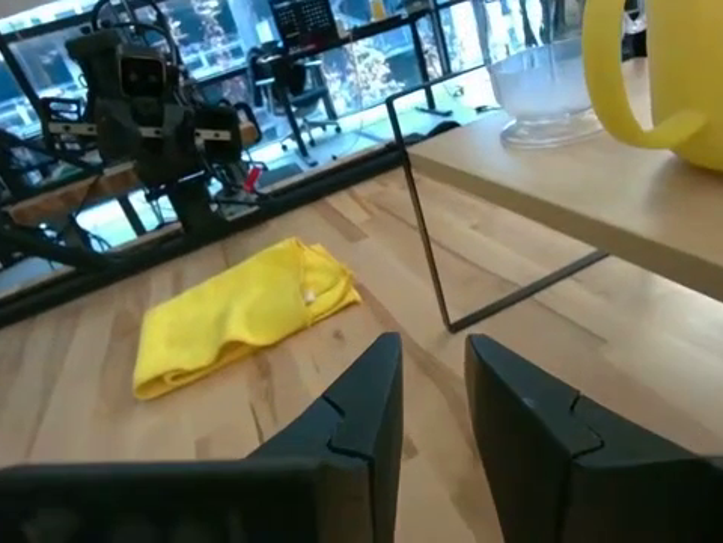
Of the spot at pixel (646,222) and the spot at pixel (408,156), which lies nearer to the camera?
The spot at pixel (646,222).
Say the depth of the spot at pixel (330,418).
About 6.7 cm.
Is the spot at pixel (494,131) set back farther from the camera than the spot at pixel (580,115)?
Yes.
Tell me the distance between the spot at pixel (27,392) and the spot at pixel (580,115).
About 55.2 cm.
